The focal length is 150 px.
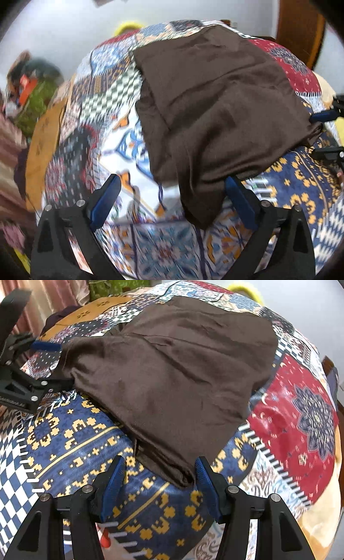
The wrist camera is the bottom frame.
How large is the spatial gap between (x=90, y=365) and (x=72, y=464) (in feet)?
0.37

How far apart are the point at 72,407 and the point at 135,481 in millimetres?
97

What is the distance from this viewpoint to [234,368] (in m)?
0.16

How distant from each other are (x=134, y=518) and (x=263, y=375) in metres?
0.20

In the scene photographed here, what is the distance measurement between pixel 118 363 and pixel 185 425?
0.10 meters

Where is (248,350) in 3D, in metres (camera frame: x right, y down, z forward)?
(0.106, -0.093, 0.174)

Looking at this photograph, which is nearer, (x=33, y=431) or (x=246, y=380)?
(x=33, y=431)

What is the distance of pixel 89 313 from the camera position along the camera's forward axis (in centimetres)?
52.5

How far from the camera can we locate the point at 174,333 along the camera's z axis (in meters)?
0.19

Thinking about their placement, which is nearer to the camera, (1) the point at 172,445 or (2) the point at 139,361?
(1) the point at 172,445

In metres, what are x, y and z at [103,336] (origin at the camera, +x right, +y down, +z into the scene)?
(-0.082, -0.104, 0.153)

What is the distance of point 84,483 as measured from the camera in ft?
0.30

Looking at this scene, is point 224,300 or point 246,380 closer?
point 246,380

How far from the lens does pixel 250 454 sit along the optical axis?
139mm

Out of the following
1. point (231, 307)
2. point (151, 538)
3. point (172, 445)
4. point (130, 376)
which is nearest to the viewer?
point (151, 538)

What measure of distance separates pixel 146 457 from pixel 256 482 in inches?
4.45

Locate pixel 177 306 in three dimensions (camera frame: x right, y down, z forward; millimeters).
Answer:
(19, -246, 263)

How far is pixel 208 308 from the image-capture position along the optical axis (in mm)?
252

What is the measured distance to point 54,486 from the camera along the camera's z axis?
0.08 meters

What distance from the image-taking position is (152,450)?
0.386 feet

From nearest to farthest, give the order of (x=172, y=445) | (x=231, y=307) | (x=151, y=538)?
(x=151, y=538) < (x=172, y=445) < (x=231, y=307)

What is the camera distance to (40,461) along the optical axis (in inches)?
3.51

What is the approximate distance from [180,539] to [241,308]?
0.67 meters
